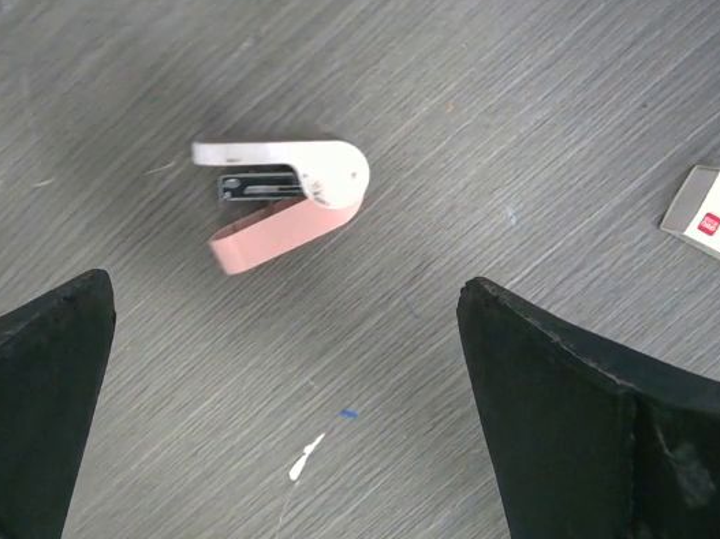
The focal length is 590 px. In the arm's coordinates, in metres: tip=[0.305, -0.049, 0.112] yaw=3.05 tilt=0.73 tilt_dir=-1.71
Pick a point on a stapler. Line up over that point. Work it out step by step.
Stapler: at (313, 191)
Where the gripper would land: (278, 236)
Gap right in the image ≈ 0.013 m
Gap up in the image ≈ 0.017 m
Image right, in the arm's axes = (cos(yaw), sin(yaw)) = (cos(3.05), sin(3.05)) = (-0.996, 0.091)
Image up, in the arm's axes = (-sin(yaw), cos(yaw)) = (-0.091, -0.996)
Move = gap right × image right + gap up × image up = 0.013 × (-0.996, 0.091) + 0.017 × (-0.091, -0.996) = (-0.014, -0.016) m
Goal = tip + move = (0.305, -0.049) + (-0.014, -0.016) = (0.291, -0.065) m
Distance to move = √((-0.014)² + (-0.016)²) = 0.021 m
Lined up already (within 0.02 m)? 0.021 ≥ 0.02, so no
